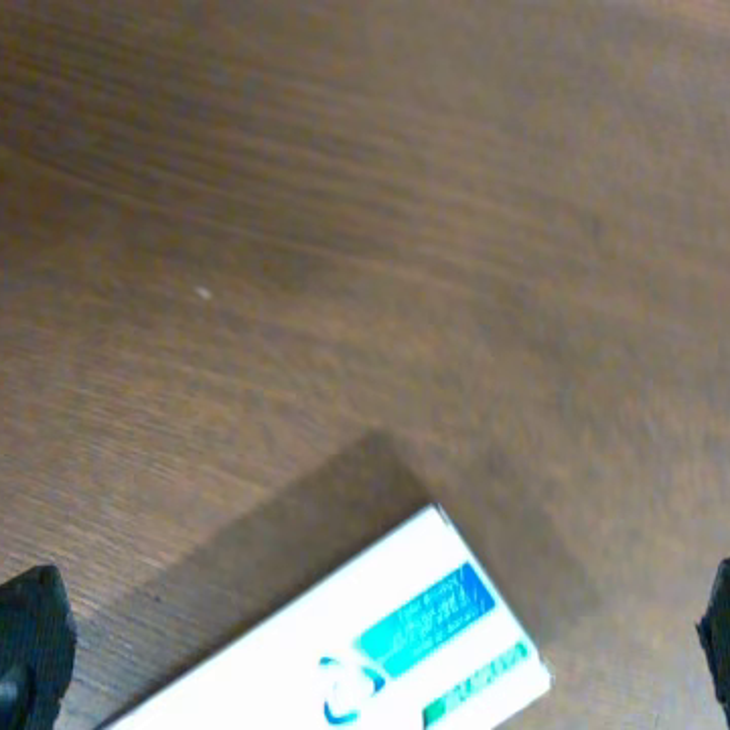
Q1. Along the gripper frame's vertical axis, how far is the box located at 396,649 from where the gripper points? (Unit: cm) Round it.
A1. Down by 6 centimeters.

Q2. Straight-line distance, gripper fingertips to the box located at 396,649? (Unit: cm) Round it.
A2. 8 centimeters.

